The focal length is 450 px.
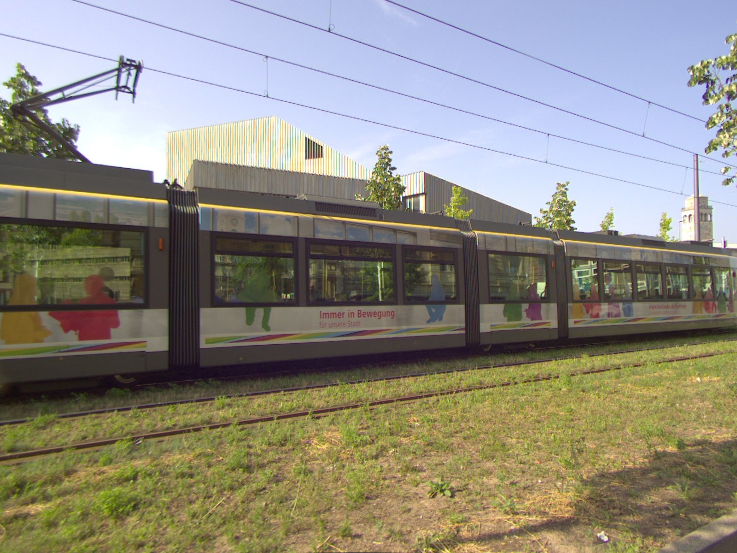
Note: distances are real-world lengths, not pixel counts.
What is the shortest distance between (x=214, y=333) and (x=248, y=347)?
69 cm

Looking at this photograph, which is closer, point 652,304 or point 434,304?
point 434,304

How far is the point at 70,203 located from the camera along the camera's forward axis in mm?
6722

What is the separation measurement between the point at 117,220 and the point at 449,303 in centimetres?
699

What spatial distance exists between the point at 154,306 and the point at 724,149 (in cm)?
906

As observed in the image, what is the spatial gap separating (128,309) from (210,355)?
147 centimetres

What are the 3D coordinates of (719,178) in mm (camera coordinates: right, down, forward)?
(5590, -1510, 7378)

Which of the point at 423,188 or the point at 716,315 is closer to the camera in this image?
the point at 716,315

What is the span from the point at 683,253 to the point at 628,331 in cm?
333

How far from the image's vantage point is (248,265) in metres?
8.24

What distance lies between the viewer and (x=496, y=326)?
1153cm

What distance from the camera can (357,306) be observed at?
927cm

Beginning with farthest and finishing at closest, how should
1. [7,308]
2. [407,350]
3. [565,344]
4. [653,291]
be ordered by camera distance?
[653,291]
[565,344]
[407,350]
[7,308]

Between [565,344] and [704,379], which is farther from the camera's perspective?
[565,344]

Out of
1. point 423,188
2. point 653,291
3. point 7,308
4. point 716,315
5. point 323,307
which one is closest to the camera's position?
point 7,308

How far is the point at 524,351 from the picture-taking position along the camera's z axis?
11.6m

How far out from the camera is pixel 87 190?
697 centimetres

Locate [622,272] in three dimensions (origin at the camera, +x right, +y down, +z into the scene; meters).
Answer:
(8.06, -0.12, 14.57)

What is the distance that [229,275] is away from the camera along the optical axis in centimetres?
793

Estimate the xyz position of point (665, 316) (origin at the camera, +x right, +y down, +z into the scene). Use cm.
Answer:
(1015, 132, 1575)

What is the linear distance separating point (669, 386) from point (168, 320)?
795 cm

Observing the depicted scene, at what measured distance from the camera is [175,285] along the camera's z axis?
24.4 feet

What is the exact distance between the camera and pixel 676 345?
12.4 m
